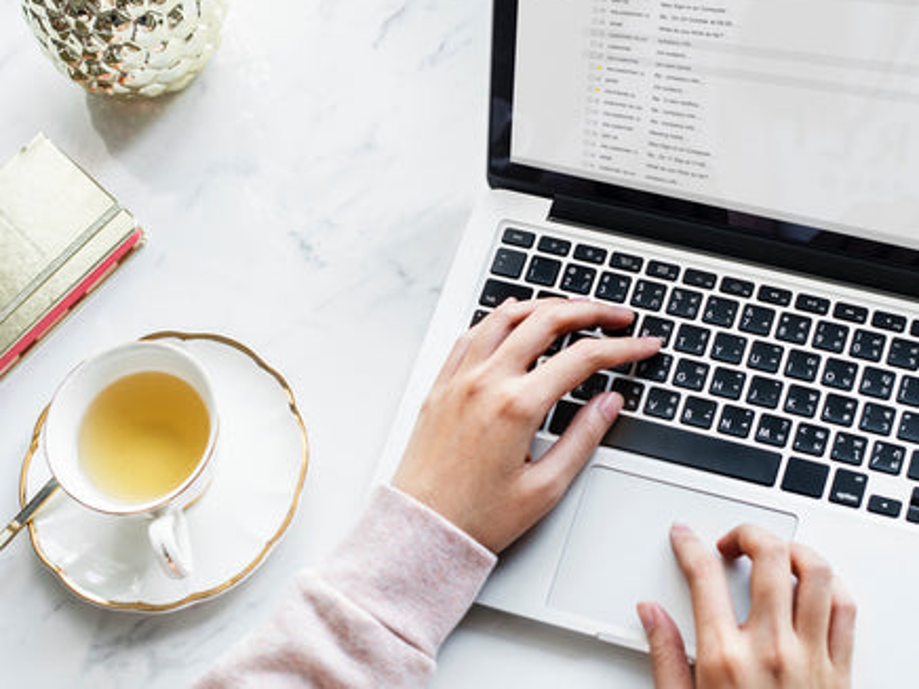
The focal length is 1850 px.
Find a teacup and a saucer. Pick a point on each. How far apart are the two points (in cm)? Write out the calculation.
Teacup: at (135, 441), depth: about 92.3 cm
Saucer: at (211, 519), depth: about 93.1 cm
Difference in the image plane: about 5.4 cm
Depth difference = 93.1 - 92.3 = 0.8 cm
Total distance = sqrt(difference in the image plane^2 + depth difference^2) = sqrt(5.4^2 + 0.8^2) = 5.5 cm
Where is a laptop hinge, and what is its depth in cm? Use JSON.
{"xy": [774, 256], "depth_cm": 94.5}
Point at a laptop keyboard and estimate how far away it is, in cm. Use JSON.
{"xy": [785, 382], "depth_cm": 91.6}
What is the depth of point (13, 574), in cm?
94.7
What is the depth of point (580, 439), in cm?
90.4
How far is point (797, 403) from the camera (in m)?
0.911
